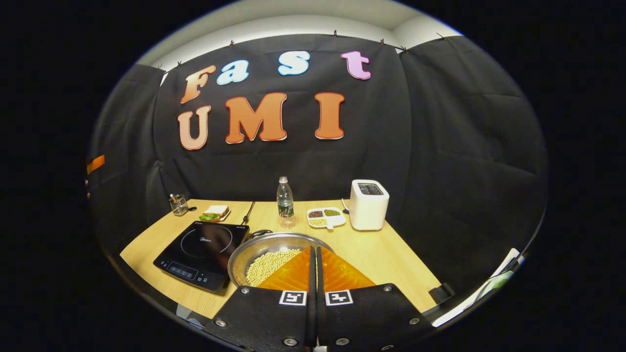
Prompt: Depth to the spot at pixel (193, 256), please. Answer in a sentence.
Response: I'd estimate 11.4 inches.

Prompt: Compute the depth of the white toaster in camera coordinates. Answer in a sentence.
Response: The camera is 19.4 inches from the white toaster.

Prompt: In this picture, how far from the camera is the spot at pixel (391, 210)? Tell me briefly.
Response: Close to 35.2 inches.

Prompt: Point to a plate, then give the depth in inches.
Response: (226, 215), 24.4 inches

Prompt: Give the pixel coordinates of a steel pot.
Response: (258, 251)

